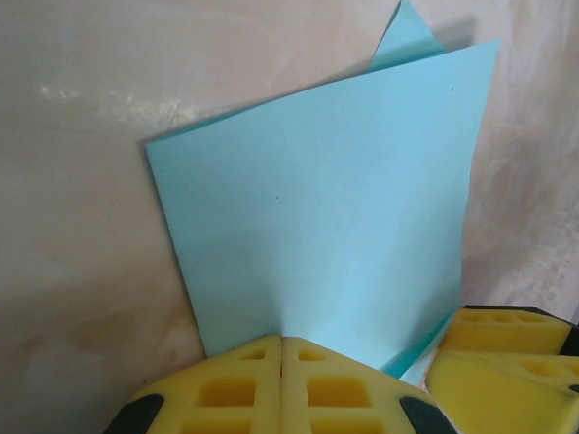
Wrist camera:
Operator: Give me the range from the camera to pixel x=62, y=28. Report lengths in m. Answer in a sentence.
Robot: It's 0.04 m away.
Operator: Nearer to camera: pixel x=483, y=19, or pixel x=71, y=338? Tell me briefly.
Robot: Should be pixel x=71, y=338.
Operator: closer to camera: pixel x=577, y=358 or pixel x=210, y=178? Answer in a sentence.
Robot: It's pixel x=210, y=178.
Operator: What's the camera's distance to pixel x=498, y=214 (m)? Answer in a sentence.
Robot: The camera is 0.18 m from pixel x=498, y=214.
